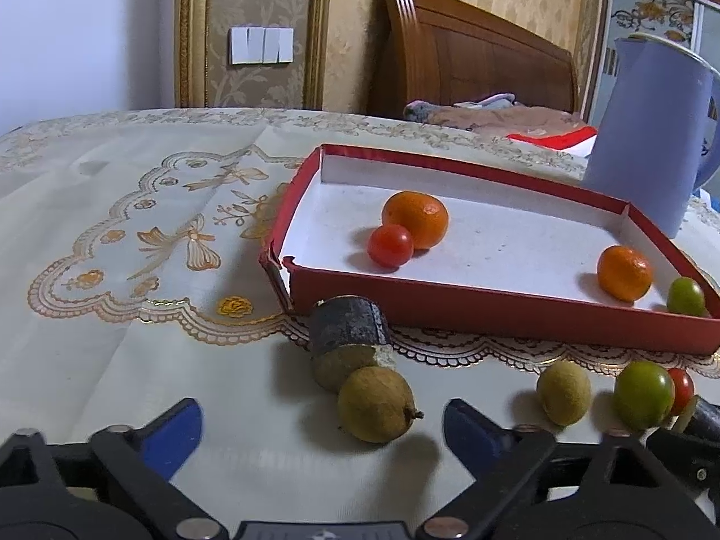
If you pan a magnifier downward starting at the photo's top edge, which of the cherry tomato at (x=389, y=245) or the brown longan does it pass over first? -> the cherry tomato
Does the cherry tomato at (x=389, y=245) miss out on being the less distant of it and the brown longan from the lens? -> yes
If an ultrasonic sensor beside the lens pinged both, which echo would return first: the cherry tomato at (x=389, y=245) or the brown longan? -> the brown longan
